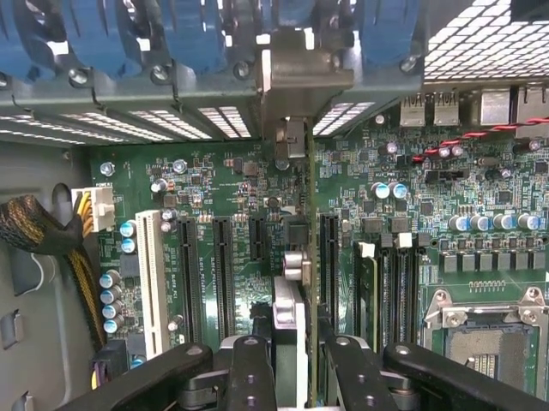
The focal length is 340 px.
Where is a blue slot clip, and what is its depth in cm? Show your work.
Position in the image: (184, 34)
Opposite edges: (167, 39), (222, 30)
Span in the image = sqrt((222 - 167)**2 + (39 - 30)**2) = 56 px
True span ~ 1.2 cm
Distance = focal length * true span / span in the image = 340 * 1.2 / 56 = 7.3 cm
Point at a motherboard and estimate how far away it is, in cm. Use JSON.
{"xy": [412, 223], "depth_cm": 19.7}
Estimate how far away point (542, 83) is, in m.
0.159
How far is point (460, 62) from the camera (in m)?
0.129
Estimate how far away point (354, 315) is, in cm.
20.2
